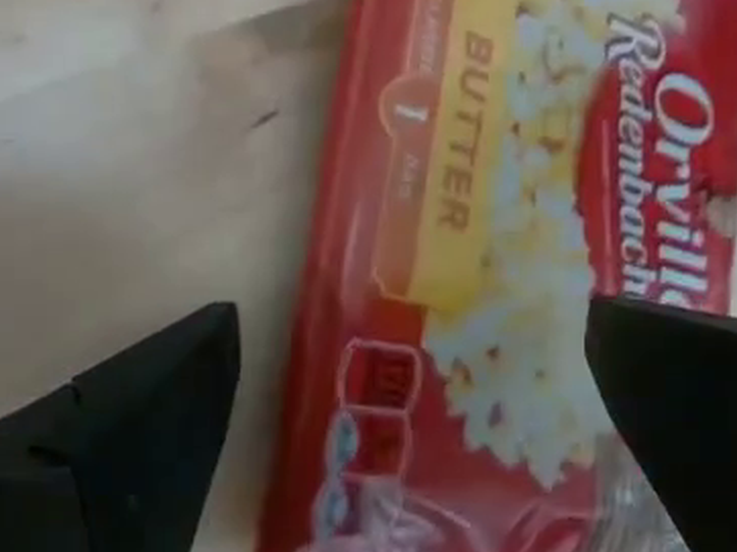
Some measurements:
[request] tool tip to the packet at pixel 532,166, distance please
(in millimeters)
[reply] 36
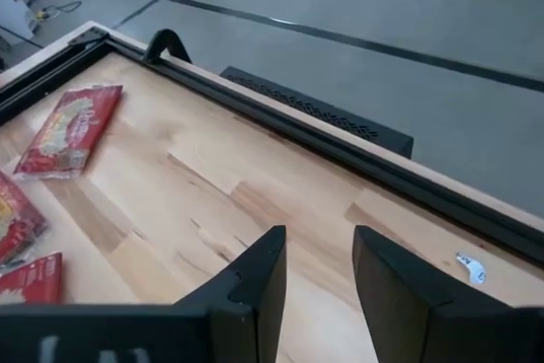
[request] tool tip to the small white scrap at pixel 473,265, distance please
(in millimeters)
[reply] 215
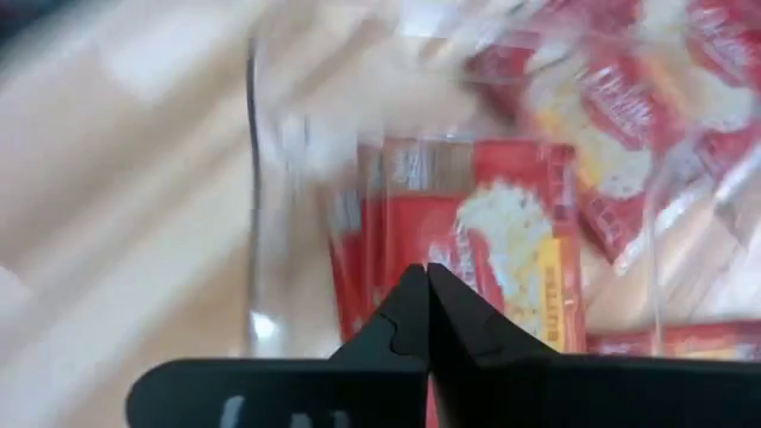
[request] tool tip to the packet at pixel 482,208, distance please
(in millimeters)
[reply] 87
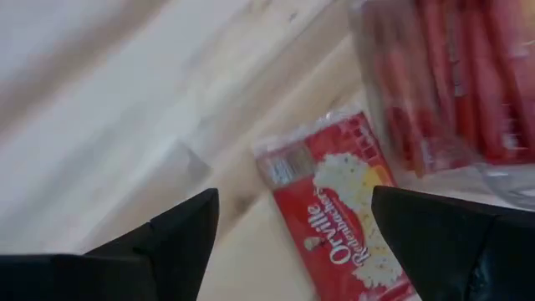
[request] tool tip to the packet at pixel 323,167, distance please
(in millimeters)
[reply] 125
